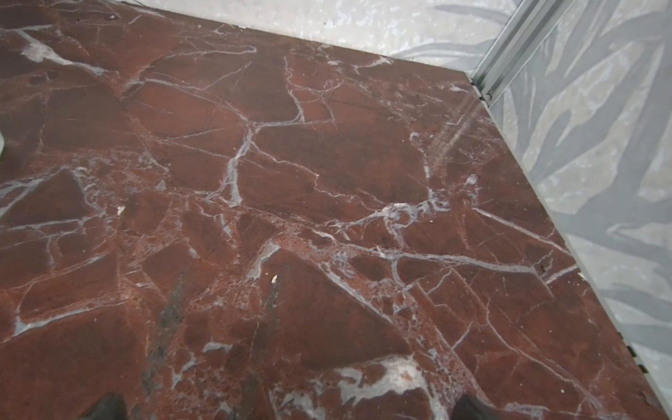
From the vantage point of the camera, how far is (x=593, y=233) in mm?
363

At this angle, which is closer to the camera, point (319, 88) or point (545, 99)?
point (319, 88)

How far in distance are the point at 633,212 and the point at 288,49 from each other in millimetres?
350

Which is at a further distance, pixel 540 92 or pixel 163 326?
pixel 540 92

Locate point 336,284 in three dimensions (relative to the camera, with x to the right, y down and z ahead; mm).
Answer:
(-1, 44, 207)

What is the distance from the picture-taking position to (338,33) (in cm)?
41.8

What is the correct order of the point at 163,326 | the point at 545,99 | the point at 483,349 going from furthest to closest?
1. the point at 545,99
2. the point at 483,349
3. the point at 163,326

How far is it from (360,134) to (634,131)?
0.246 m

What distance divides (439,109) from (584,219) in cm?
17.4

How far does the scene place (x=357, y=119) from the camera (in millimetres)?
317

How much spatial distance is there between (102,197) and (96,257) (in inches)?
1.57

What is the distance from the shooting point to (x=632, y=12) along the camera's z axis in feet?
1.176

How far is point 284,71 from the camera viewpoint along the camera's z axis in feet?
1.066

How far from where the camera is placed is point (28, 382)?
0.123 meters

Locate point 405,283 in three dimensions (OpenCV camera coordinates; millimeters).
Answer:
(43, 45, 226)

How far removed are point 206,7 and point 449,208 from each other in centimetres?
33.1

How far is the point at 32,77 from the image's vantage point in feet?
0.714

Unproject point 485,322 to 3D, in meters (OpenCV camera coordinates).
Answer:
(0.094, 0.069, 0.230)

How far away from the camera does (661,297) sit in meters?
0.313

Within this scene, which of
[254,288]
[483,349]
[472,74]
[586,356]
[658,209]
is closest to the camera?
[254,288]

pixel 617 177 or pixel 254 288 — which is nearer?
pixel 254 288

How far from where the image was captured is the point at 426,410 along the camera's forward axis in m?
0.182

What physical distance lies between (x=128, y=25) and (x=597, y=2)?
0.466m
